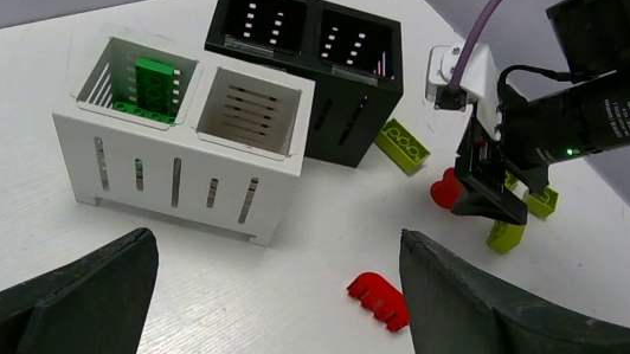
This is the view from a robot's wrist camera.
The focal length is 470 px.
Question: Keeping the white container located at 222,168 where it is, which way must the black container located at 338,46 be moved to reach it, right or left?
Answer: left

Question: In the photo, does the white container located at 222,168 lie right or left of the green lego located at 394,139?
Answer: left

Question: Imagine someone sliding the white container located at 222,168 over to the red lego located at 371,289. Right or left, in the image?
Answer: right

Question: If the robot picked up the red lego located at 371,289, which way would it have to carry it in the image to reach the white container located at 222,168, down or up?
Answer: up

